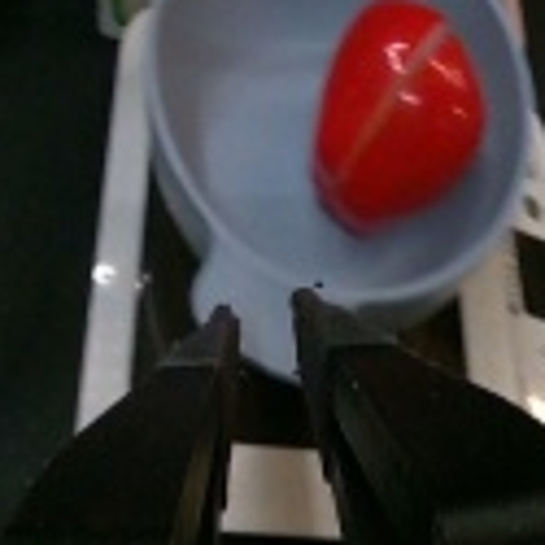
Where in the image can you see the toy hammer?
I can't spot any toy hammer.
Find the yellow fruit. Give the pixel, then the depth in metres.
I don't see the yellow fruit anywhere in the frame.
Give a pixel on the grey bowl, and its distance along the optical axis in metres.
[350, 119], 0.210 m
